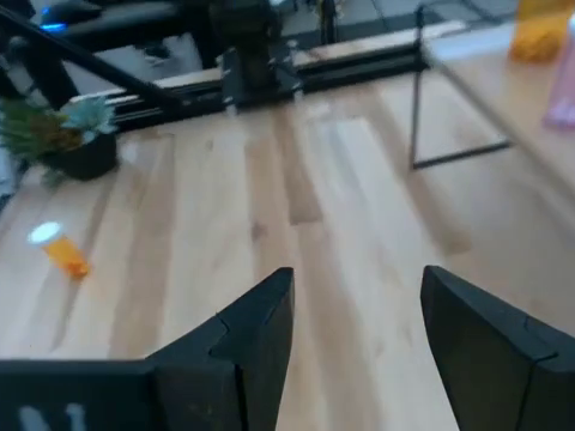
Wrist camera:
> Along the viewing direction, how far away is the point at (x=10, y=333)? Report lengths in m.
Around 0.384 m.
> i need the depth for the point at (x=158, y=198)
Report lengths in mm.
Around 496 mm.
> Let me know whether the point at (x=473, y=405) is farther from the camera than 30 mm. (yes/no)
Yes.
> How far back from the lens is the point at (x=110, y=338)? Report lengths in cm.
Around 35.9 cm.
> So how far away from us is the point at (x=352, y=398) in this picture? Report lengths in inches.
Around 11.0 in.
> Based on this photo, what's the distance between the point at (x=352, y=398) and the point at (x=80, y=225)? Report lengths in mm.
Around 377 mm.
